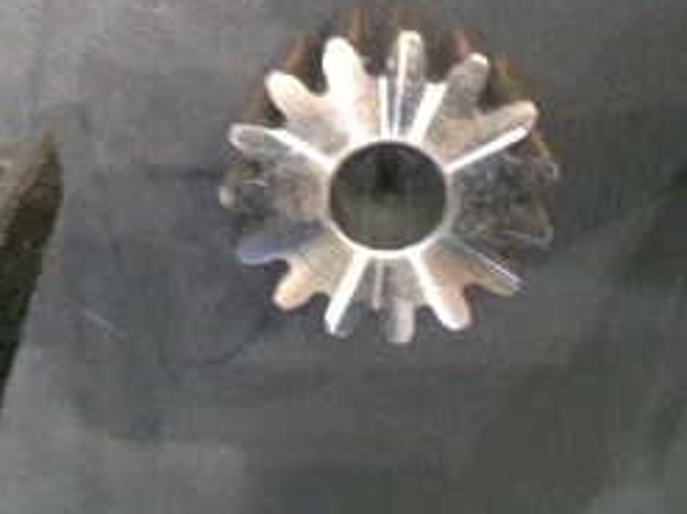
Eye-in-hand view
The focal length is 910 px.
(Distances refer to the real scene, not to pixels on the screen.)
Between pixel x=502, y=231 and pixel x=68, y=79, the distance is 6.8 centimetres.
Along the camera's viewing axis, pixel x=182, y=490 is 16.4 centimetres out.
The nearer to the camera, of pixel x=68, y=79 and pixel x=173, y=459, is pixel x=68, y=79.
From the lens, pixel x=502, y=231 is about 11.2 centimetres away.
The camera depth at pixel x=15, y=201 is 10.5 centimetres.
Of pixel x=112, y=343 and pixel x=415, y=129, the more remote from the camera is pixel x=112, y=343.
